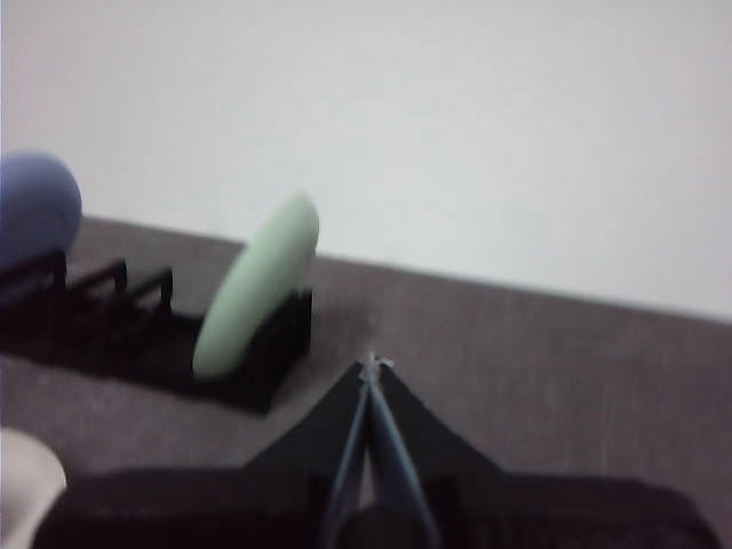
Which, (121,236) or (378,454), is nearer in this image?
(378,454)

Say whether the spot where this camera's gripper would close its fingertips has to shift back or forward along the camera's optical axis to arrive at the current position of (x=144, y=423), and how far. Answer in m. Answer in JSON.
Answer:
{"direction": "forward", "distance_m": 0.314}

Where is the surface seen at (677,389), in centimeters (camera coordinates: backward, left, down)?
(-57.1, -33.3, 12.9)

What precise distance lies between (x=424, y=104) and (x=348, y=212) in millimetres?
197

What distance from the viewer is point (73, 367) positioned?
1.653ft

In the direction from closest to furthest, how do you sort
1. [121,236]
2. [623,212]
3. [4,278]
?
[4,278] → [623,212] → [121,236]

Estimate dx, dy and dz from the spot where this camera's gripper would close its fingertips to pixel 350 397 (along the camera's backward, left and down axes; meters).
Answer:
(0.028, 0.005, 0.000)

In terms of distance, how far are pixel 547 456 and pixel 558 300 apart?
347mm

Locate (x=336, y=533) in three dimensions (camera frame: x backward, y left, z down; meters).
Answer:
(-0.086, 0.006, 0.043)

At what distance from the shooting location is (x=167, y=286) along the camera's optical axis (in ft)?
1.843

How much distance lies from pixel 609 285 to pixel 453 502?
778 millimetres

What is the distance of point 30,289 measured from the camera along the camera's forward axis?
22.35 inches

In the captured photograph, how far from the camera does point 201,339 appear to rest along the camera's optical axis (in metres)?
0.403

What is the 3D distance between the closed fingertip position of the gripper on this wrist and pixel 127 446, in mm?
371

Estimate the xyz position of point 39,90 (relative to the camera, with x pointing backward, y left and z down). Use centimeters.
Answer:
(-83.7, 54.4, -29.5)

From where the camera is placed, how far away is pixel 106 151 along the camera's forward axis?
851mm

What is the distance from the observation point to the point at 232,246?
834mm

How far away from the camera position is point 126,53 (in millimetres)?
786

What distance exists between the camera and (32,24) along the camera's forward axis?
0.800m

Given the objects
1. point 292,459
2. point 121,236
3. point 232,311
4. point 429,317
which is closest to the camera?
point 292,459

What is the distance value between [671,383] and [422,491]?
61.0cm

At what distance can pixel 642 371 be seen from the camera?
1.966 feet

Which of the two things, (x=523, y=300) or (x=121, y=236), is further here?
(x=121, y=236)

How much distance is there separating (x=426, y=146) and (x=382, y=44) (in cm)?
15.1

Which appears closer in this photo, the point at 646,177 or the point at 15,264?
the point at 15,264

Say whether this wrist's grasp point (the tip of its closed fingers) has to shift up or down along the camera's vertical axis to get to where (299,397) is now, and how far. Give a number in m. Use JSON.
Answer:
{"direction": "down", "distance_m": 0.095}

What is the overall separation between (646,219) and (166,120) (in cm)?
72.8
